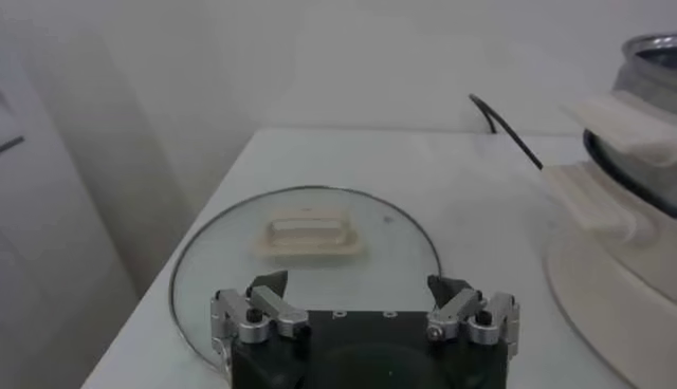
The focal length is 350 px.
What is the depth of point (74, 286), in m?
0.576
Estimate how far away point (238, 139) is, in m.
0.680
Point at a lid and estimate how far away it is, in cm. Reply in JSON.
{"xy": [372, 280], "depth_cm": 35.0}
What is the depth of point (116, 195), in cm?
76.6
